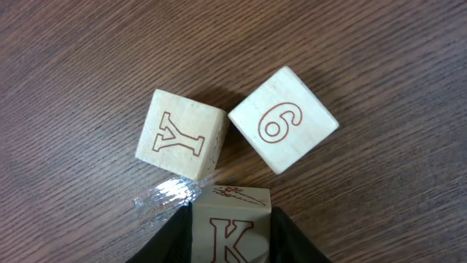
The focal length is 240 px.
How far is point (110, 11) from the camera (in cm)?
13.3
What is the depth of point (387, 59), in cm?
11.0
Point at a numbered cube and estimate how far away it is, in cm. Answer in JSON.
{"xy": [284, 121], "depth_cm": 8.7}
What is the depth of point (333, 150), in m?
0.113
